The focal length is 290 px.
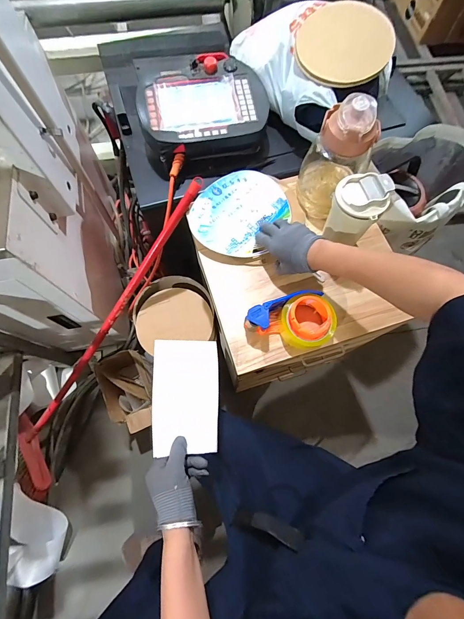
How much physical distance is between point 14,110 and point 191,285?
0.485 meters

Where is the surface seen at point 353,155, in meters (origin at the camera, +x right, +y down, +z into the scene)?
(0.216, -0.274, 0.520)

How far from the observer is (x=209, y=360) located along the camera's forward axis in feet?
1.630

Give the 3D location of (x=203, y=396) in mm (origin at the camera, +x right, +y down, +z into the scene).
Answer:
(-46, 143, 478)

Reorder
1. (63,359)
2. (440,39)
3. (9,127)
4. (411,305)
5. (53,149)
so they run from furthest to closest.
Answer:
1. (440,39)
2. (63,359)
3. (53,149)
4. (9,127)
5. (411,305)

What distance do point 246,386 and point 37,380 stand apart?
718 mm

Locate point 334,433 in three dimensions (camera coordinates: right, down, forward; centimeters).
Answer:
(36.1, 43.6, 102.4)

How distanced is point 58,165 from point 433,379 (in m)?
0.750

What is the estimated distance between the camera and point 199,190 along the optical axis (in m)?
0.625

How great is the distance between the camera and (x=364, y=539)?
0.247 m

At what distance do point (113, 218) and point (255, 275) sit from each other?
644 mm

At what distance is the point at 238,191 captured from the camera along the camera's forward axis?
647 mm

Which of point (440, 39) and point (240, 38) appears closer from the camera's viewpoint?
point (240, 38)

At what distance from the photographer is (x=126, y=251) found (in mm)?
1035

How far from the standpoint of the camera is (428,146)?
0.717m

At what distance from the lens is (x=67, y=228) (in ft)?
2.281

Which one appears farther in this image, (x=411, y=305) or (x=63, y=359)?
(x=63, y=359)

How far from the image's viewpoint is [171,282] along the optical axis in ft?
2.665

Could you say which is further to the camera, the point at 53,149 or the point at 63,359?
the point at 63,359

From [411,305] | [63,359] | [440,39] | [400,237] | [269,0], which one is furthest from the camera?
[440,39]

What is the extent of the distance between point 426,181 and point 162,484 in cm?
93.9

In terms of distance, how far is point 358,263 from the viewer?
445mm

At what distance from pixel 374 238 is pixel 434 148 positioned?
31.5 cm
